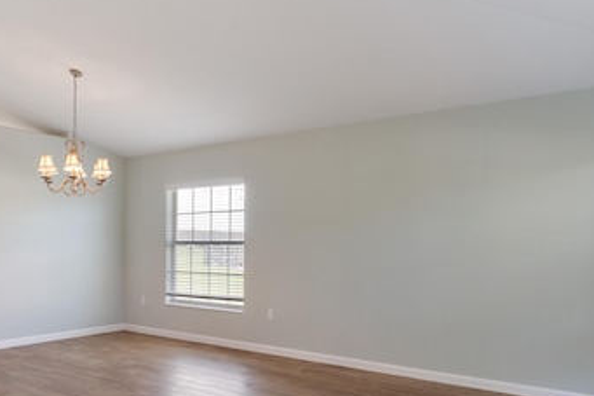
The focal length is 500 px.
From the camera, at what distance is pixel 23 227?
576 cm

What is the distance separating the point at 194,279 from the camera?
6294mm

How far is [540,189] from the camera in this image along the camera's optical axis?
164 inches

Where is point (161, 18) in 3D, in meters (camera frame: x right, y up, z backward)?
(-1.02, 1.30, -3.78)

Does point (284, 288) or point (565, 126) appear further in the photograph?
point (284, 288)

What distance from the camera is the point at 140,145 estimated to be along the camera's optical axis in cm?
646

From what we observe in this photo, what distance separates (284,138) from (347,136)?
0.77 m

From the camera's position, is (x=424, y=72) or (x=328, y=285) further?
(x=328, y=285)

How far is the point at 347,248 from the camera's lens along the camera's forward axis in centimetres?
504

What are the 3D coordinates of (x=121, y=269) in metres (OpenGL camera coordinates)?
(-2.50, -1.02, -6.86)

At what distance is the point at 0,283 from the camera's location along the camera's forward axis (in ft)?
18.0

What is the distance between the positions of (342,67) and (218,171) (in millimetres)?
2458

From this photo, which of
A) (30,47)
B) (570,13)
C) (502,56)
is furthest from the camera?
(30,47)

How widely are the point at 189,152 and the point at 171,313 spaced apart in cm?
209

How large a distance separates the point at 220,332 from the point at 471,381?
114 inches

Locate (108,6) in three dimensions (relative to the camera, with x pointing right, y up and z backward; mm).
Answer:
(-1383, 1378, -3715)

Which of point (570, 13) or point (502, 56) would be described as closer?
point (570, 13)

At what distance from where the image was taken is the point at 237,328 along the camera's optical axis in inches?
227

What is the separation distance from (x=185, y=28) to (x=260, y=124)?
1.69 m

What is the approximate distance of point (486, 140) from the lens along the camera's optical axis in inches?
174

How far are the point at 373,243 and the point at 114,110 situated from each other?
3.16 m

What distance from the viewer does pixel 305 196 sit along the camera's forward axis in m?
5.38

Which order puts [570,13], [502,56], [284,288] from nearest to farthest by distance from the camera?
1. [570,13]
2. [502,56]
3. [284,288]
